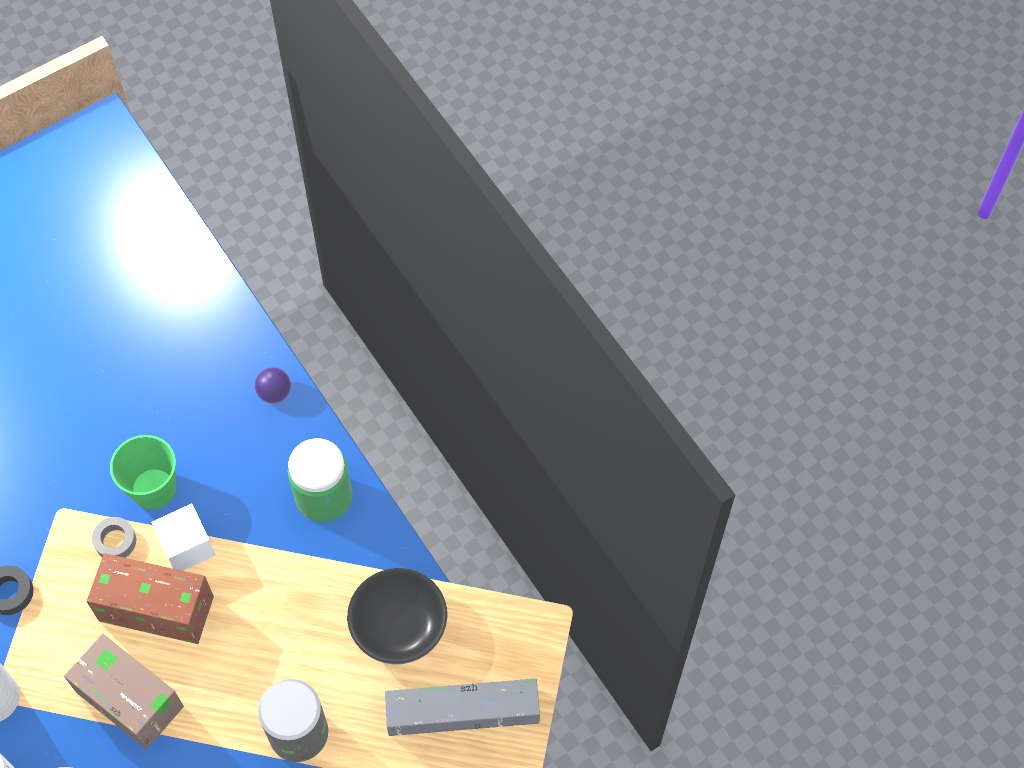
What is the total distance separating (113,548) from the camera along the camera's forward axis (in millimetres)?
2266

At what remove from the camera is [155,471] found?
233.1 cm

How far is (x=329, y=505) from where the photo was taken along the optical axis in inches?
88.71

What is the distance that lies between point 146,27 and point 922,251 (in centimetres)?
168.4

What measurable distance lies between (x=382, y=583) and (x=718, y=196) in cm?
156.8

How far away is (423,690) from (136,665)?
0.351 meters

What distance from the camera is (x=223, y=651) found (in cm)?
222.5

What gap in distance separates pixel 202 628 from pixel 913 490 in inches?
60.82

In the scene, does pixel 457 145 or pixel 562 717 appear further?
pixel 562 717

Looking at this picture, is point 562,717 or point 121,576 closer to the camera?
point 121,576

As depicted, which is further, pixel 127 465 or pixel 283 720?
pixel 127 465

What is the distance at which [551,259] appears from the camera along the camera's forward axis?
7.202 feet

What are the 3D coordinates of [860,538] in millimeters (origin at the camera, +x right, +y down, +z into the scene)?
(639, 283, 3228)

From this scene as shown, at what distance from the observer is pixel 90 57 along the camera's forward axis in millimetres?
2515

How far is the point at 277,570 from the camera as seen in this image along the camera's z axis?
89.50 inches

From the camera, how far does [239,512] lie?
2309mm

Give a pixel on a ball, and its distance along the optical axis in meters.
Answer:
(272, 385), 2.341 meters

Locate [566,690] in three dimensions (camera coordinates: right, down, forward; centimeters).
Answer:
(9.6, 53.9, 309.9)
